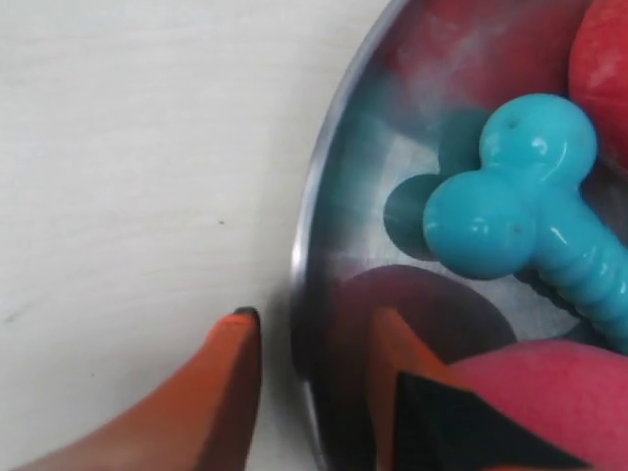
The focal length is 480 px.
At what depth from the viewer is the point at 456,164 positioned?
143 mm

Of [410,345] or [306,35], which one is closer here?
[410,345]

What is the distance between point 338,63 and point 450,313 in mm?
81

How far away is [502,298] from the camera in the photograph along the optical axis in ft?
0.470

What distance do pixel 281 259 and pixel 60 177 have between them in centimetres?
6.3

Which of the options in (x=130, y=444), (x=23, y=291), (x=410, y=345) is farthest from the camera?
(x=23, y=291)

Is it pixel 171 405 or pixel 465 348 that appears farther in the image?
pixel 465 348

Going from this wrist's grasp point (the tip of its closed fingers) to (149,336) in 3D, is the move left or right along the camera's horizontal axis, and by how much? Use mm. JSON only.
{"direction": "left", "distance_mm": 46}

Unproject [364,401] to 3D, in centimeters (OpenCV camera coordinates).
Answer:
(1.4, 5.0, 12.9)

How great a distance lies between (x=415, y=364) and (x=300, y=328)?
4.2 cm

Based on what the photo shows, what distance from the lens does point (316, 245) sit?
5.09 inches

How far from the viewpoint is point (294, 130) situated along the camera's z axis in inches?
5.64

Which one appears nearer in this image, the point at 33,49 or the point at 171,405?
the point at 171,405

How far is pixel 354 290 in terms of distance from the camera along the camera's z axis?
0.131 m

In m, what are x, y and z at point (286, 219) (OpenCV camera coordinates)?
(-0.008, 0.002, 0.142)

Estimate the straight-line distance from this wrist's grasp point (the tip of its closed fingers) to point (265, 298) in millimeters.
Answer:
27

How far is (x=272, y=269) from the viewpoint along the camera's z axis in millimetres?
141

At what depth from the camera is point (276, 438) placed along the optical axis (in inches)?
5.53

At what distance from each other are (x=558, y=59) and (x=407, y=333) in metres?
0.107

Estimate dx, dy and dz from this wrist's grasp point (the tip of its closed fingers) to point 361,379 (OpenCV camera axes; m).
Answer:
(0.012, 0.012, 0.010)

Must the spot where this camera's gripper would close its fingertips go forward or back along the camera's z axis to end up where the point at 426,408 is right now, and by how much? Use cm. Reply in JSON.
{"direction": "back", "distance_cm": 4.5}

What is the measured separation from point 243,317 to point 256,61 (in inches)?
2.98

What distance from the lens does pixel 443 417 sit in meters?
0.072

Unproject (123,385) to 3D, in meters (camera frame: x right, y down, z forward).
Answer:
(-0.051, 0.046, 0.131)

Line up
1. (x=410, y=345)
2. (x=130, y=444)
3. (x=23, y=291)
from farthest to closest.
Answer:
(x=23, y=291)
(x=410, y=345)
(x=130, y=444)

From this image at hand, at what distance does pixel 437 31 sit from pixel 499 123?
33mm

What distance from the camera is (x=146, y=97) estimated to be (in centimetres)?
13.3
